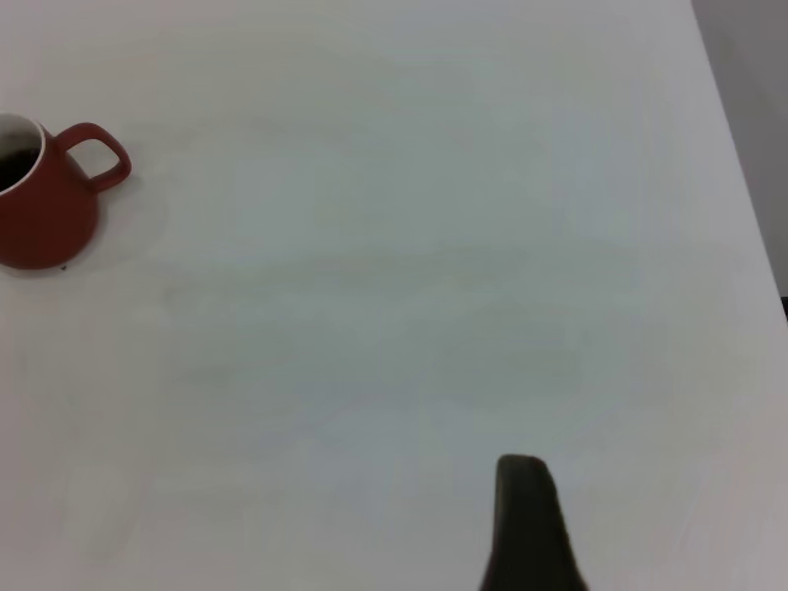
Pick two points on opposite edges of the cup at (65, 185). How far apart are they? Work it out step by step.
Actual size ~ 9.8 cm
Opposite edges: (65, 129), (65, 261)
Apparent size = 261 - 129 = 132 px
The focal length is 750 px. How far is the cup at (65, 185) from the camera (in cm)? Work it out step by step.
Depth = focal length * actual size / apparent size = 750 * 9.8 / 132 = 55.7 cm
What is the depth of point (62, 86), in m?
0.664
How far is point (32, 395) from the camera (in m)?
0.523
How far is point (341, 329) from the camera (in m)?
0.540
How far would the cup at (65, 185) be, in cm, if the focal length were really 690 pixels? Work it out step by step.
Depth = focal length * actual size / apparent size = 690 * 9.8 / 132 = 51.2 cm
